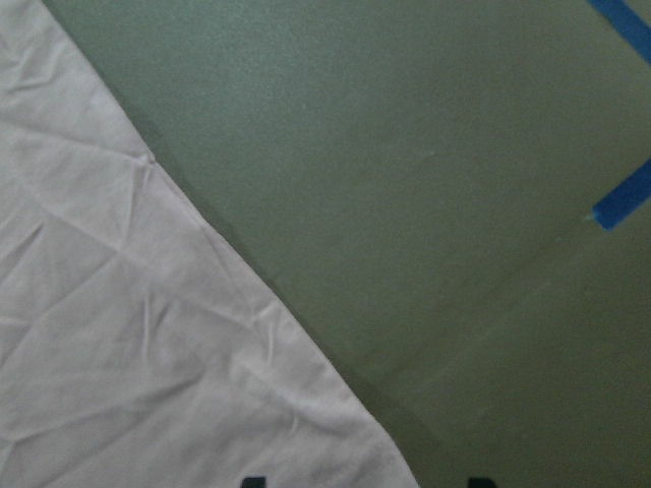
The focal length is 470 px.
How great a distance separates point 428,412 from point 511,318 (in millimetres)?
43

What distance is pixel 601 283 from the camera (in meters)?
0.164

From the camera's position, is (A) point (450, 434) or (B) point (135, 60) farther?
(B) point (135, 60)

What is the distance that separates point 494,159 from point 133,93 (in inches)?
5.43

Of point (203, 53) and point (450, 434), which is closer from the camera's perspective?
point (450, 434)

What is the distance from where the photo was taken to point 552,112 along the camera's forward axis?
6.78 inches

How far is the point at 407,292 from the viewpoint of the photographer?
0.547ft

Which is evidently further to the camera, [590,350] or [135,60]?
[135,60]

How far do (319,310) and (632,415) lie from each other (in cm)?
11.2

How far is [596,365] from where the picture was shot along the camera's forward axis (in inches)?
6.33

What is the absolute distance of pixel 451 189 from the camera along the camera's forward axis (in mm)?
170

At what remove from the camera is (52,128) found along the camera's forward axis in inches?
7.06

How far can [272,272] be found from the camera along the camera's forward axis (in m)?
0.170

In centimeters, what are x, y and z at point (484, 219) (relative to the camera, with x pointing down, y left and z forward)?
(-0.8, -5.7, 16.9)

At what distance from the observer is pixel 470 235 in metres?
0.168

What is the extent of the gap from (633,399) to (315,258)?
118 millimetres

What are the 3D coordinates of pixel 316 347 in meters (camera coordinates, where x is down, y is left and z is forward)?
(0.037, 0.004, 0.165)

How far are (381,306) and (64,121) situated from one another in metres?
0.139

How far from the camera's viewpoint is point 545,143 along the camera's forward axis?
17.1 centimetres

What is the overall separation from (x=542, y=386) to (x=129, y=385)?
0.471ft

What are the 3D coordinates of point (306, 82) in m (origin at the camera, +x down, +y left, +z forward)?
(-0.060, 0.008, 0.178)
